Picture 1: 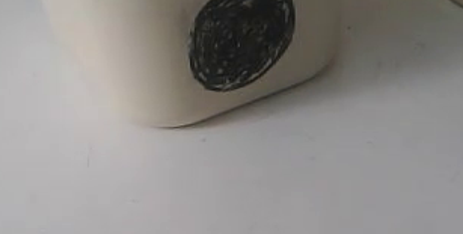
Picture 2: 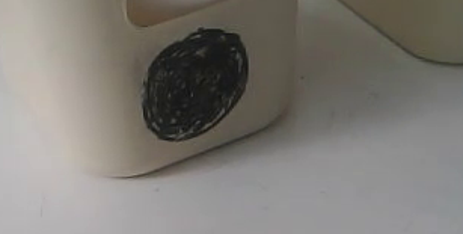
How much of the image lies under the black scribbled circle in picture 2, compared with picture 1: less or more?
less
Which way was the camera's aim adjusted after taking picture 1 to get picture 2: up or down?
up
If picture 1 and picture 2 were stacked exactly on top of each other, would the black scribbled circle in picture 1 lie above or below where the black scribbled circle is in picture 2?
above
